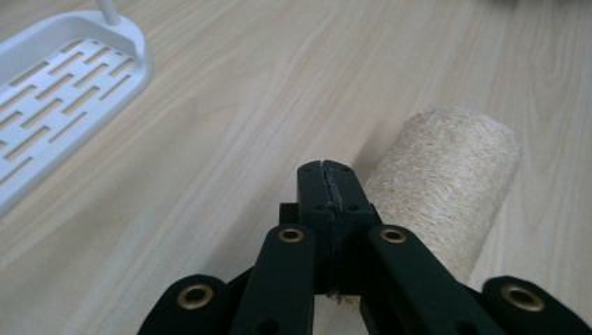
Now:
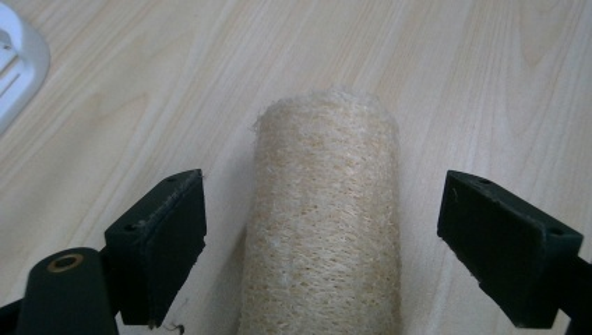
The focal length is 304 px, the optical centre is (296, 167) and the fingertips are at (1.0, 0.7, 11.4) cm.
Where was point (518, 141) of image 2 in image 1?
[544, 177]
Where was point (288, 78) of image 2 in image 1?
[355, 107]
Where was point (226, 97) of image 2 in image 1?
[305, 114]
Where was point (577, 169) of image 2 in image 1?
out of view
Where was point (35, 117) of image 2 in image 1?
[138, 111]
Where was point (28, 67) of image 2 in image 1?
[140, 71]
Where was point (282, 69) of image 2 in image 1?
[350, 99]
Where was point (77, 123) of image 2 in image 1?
[175, 119]
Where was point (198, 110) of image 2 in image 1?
[282, 122]
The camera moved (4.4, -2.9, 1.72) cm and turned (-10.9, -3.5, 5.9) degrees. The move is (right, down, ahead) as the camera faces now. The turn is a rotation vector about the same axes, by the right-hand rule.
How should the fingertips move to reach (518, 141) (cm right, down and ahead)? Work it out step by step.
Match in image 1: (544, 177)
Lens distortion: small
Without the rotation = (544, 177) rotated by (10.9, 3.5, -5.9) degrees = (579, 89)
Shift in x = 579 − 518 = 61 px
Pixels from centre = 579 − 296 = 283 px
Depth = (focal length × move right − pixels from centre × move ahead) / shift = (304 × 4.4 − 283 × 1.72) / 61 = (1337.6 − 486.76) / 61 = 850.84 / 61 = 13.9 cm
Right of the camera ≈ 10.3 cm
Down from the camera ≈ -1.2 cm
Offset = (right, down, depth) − fingertips = (10.3, -1.2, 13.9) − (1.0, 0.7, 11.4) = (9.3, -1.9, 2.5) cm
Is that point where the fingertips would close? no
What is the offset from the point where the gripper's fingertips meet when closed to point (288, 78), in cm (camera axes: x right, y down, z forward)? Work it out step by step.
Match in image 1: (355, 107)
Lens distortion: small
Without the rotation = (355, 107) rotated by (10.9, 3.5, -5.9) degrees = (369, 35)
Shift in x = 369 − 288 = 81 px
Pixels from centre = 369 − 296 = 73 px
Depth = (focal length × move right − pixels from centre × move ahead) / shift = (304 × 4.4 − 73 × 1.72) / 81 = (1337.6 − 125.56) / 81 = 1212.04 / 81 = 15.0 cm
Right of the camera = (x − centre x) × depth / focal length = (288 − 296) × 15.0 / 304 = -0.4 cm
Down from the camera = (y − centre y) × depth / focal length = (78 − 167) × 15.0 / 304 = -4.4 cm
Offset = (right, down, depth) − fingertips = (-0.4, -4.4, 15.0) − (1.0, 0.7, 11.4) = (-1.4, -5.1, 3.6) cm
Is that point where the fingertips would close? no
